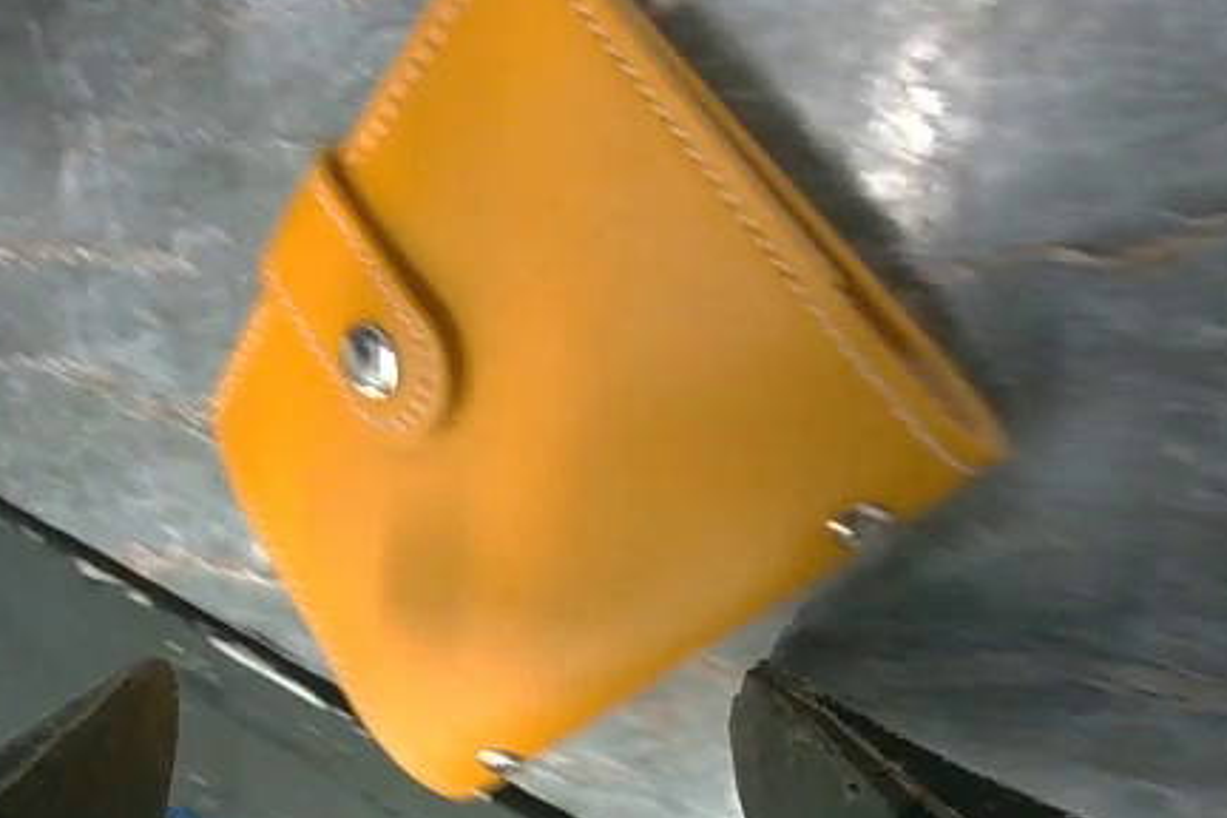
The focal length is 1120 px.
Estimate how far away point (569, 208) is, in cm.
12.9
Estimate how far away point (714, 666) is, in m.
0.156
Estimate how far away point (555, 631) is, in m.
0.152
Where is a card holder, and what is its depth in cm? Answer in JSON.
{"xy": [572, 399], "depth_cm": 13.7}
